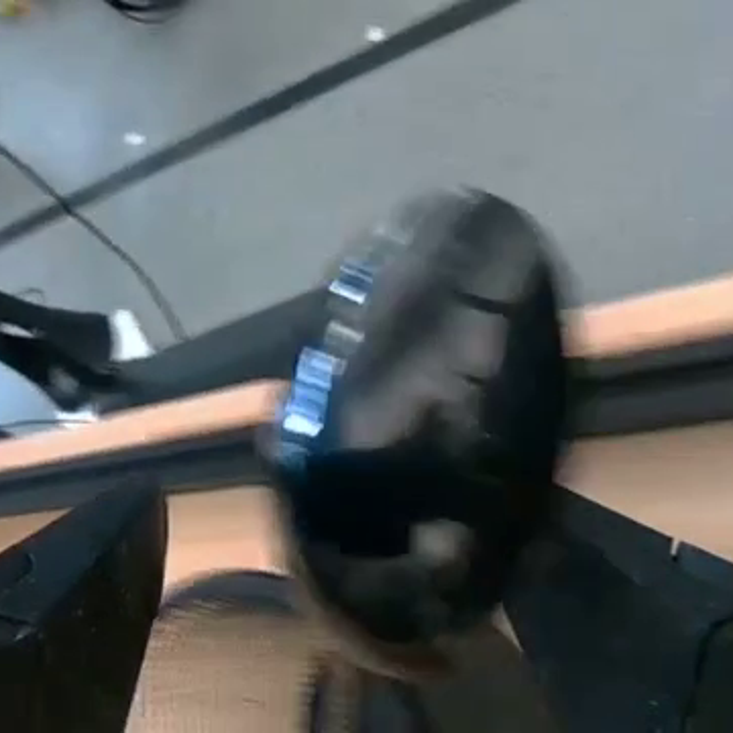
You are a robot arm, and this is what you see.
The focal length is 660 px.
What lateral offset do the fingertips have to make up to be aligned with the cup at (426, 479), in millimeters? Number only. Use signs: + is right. 11
